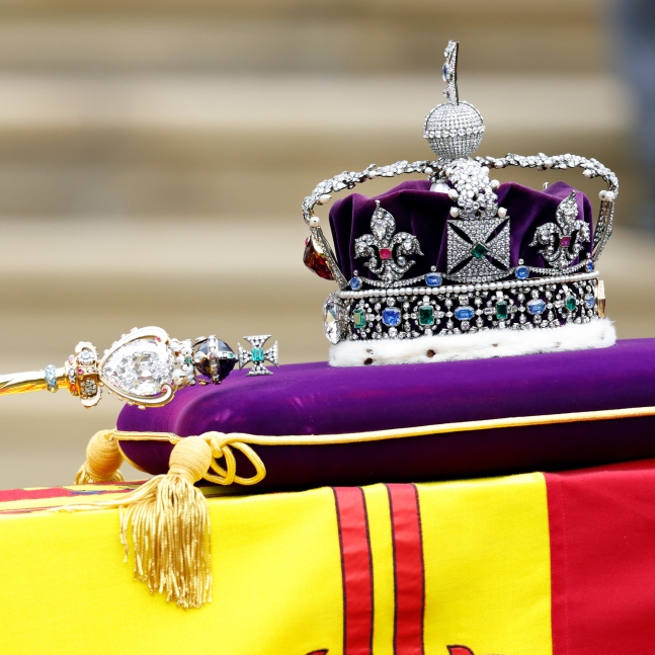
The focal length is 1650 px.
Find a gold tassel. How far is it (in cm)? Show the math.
Position in the image: (173, 527)
Edges: (169, 600), (183, 438)
Apparent size = √((183 - 169)² + (600 - 438)²) = 163 px
Real size ≈ 12.8 cm
Depth = focal length · real size / apparent size = 1650 · 12.8 / 163 = 129.6 cm
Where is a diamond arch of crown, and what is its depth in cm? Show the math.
Position in the image: (436, 171)
Edges: (303, 206), (617, 180)
Apparent size = √((617 - 303)² + (206 - 180)²) = 315 px
Real size ≈ 29.5 cm
Depth = focal length · real size / apparent size = 1650 · 29.5 / 315 = 154.5 cm
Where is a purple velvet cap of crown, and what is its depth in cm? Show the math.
Position in the image: (434, 220)
Edges: (333, 230), (590, 212)
Apparent size = √((590 - 333)² + (230 - 212)²) = 258 px
Real size ≈ 23.3 cm
Depth = focal length · real size / apparent size = 1650 · 23.3 / 258 = 149.0 cm
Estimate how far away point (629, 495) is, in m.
1.376
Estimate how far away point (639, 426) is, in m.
1.399
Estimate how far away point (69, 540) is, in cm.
129.8
